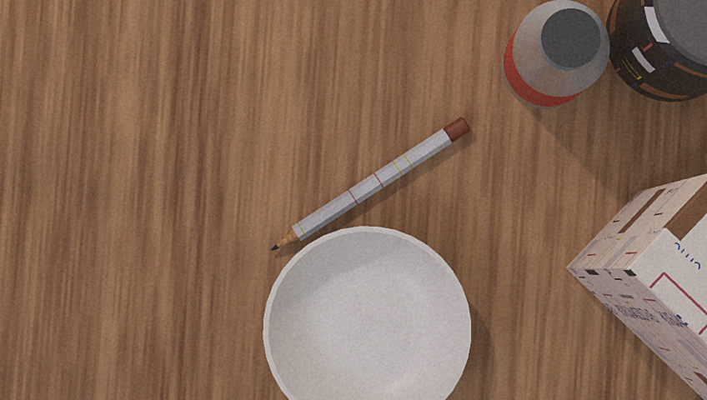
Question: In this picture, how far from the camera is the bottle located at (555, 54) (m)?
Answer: 0.795

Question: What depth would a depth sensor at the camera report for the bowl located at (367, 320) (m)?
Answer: 0.895

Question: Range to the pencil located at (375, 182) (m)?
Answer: 0.893

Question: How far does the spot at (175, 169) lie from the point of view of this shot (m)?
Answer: 0.903

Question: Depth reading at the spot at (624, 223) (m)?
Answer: 0.833

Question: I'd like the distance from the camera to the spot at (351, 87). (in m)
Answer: 0.905

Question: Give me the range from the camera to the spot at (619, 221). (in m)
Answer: 0.864

